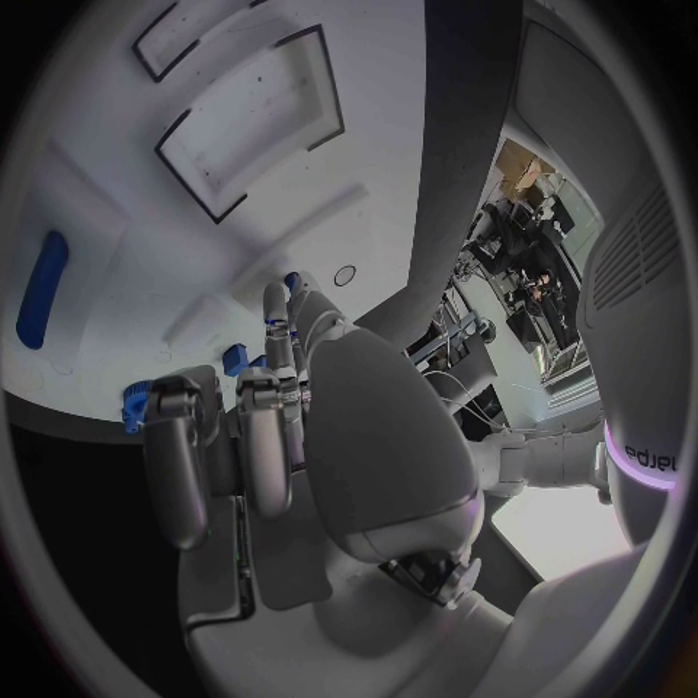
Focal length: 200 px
The depth of the point at (x=466, y=346) exceeds that of the point at (x=274, y=188) by 43.8 in.
The point at (x=380, y=287) has a depth from the camera of 8.9 in.
The z-distance from the camera to the point at (x=431, y=223) is 7.1 in.
The distance from the camera to the point at (x=272, y=291) is 4.9 in.
In camera coordinates, the point at (x=218, y=265) has a depth of 4.1 in.
Along the camera's viewing axis, the point at (x=416, y=205) is 5.8 in out.
